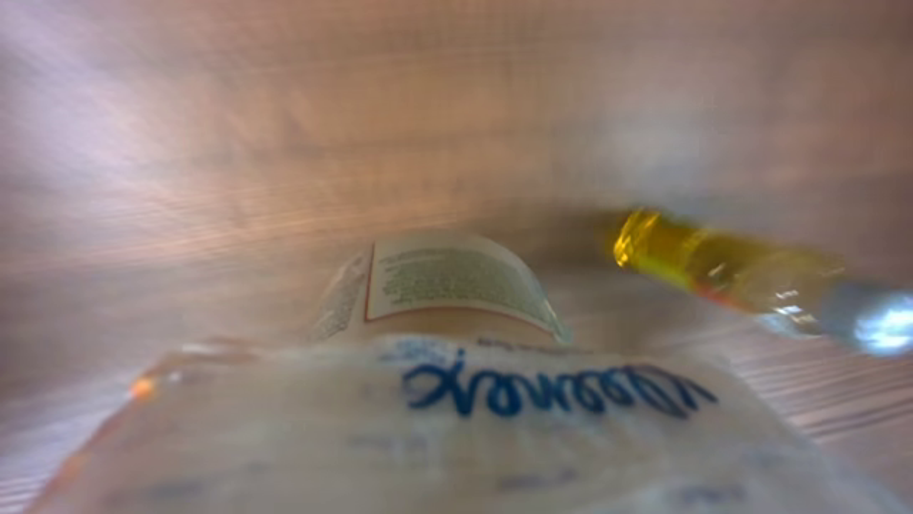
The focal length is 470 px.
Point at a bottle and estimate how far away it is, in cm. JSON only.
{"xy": [788, 284], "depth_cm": 21.5}
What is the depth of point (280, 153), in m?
0.262
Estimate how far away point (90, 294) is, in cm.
25.7
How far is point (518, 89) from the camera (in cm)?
28.6
